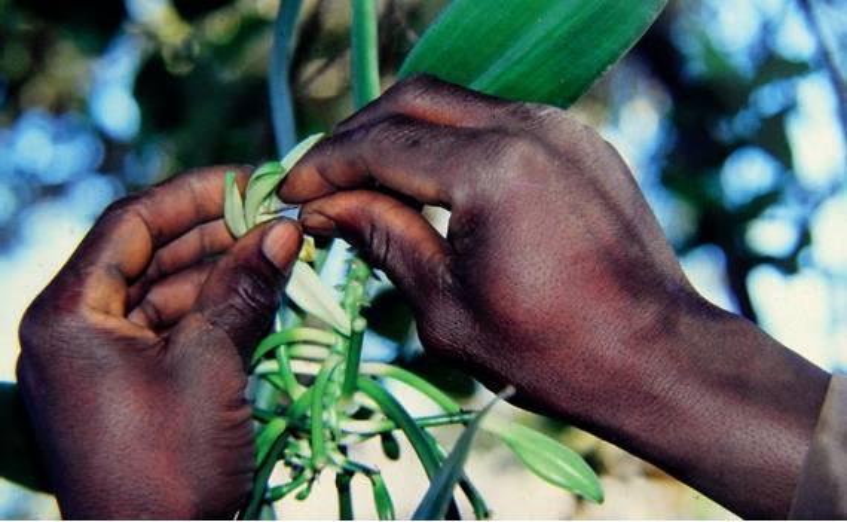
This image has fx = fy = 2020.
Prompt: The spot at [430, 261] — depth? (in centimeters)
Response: Approx. 76.7 centimeters.

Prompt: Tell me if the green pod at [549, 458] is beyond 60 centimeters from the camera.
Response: Yes.

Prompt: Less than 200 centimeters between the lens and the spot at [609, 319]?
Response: Yes.

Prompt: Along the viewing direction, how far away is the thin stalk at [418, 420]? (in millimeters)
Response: Approx. 788 millimeters.

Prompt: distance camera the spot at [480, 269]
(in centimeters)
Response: Approx. 74.8 centimeters.

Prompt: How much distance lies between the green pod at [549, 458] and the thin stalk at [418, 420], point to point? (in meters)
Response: Approx. 0.066 meters.

